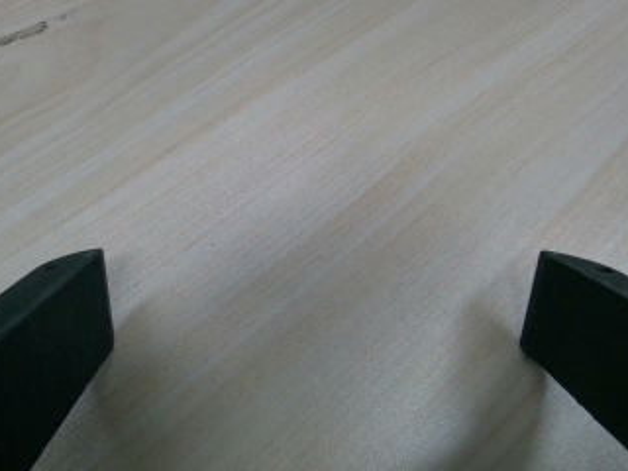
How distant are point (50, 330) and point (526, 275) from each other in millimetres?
106

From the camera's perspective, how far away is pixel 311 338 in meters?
0.100

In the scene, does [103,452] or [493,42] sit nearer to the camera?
[103,452]

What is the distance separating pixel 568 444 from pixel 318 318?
0.192 feet

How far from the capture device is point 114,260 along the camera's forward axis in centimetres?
10.4

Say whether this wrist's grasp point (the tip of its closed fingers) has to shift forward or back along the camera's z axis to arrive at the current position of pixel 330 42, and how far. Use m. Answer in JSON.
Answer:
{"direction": "forward", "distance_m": 0.030}

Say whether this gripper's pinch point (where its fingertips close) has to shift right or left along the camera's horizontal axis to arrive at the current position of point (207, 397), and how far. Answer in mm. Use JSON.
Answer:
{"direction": "left", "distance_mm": 24}

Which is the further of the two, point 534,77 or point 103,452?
point 534,77

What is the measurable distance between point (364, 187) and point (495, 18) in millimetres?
88

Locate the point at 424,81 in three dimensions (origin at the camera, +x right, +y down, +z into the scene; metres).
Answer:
(0.035, -0.049, 0.139)

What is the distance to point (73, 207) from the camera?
109 millimetres

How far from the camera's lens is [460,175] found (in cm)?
12.4

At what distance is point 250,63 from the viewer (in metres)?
0.137

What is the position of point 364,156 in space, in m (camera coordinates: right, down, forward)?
(0.014, -0.023, 0.124)

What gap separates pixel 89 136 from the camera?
119 millimetres

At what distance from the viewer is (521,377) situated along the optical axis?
10.0cm

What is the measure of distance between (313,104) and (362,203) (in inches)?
1.45

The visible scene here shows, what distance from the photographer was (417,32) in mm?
149

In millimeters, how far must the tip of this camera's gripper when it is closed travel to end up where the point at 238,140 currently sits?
43

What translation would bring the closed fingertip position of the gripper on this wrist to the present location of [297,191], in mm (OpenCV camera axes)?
(-5, -20, 3)

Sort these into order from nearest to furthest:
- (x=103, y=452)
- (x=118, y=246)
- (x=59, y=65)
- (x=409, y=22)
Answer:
1. (x=103, y=452)
2. (x=118, y=246)
3. (x=59, y=65)
4. (x=409, y=22)

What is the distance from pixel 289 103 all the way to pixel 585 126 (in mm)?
90

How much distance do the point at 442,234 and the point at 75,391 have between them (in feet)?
0.298

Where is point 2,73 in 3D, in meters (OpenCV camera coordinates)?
(-0.099, -0.052, 0.127)

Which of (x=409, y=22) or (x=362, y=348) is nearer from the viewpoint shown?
(x=362, y=348)

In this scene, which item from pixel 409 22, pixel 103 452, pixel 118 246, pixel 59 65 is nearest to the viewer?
pixel 103 452

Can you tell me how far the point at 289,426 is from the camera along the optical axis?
0.299 ft
